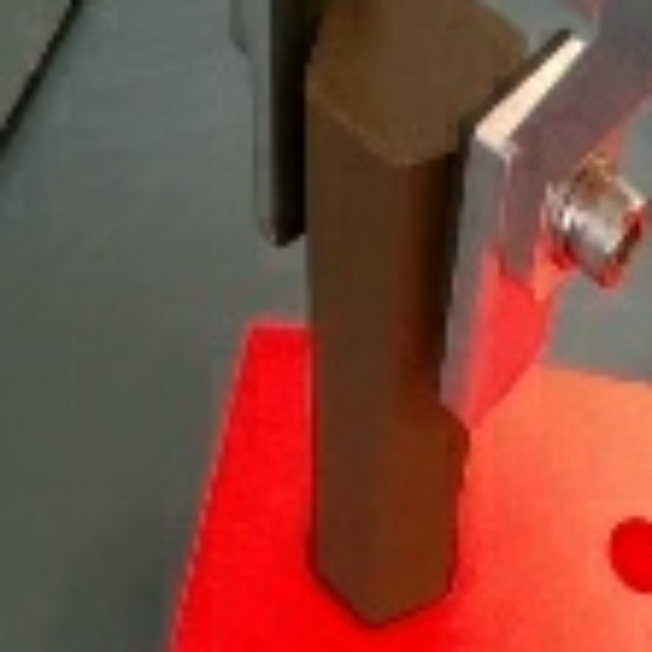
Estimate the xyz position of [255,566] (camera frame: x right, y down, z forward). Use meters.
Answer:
(-0.015, 0.040, 0.200)

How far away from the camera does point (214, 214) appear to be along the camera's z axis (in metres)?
0.332

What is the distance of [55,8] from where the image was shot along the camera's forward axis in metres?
0.386

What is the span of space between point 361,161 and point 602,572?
0.351 ft

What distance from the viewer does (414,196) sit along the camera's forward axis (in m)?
0.125

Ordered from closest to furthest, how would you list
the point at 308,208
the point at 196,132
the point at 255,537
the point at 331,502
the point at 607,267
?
the point at 607,267 < the point at 308,208 < the point at 331,502 < the point at 255,537 < the point at 196,132

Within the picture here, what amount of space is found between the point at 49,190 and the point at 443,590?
208 millimetres

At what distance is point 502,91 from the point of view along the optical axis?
0.118 meters

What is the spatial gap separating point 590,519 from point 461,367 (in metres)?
0.089

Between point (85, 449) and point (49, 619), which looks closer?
point (49, 619)

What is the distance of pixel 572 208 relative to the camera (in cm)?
11.0

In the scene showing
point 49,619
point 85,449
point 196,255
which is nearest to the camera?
point 49,619

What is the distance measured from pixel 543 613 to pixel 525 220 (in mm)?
100

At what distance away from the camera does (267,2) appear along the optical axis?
0.433 feet

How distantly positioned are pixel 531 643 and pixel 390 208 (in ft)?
0.311

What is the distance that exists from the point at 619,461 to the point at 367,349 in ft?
0.313

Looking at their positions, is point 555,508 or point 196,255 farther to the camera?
point 196,255

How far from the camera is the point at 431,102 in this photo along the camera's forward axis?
0.422 ft

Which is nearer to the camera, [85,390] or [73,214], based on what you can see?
[85,390]

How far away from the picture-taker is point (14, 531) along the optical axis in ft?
0.867

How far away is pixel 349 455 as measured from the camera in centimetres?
16.4

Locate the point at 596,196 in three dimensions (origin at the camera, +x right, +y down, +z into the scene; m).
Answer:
(0.032, -0.011, 0.109)

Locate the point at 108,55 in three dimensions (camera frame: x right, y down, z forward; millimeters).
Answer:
(-87, -81, 382)
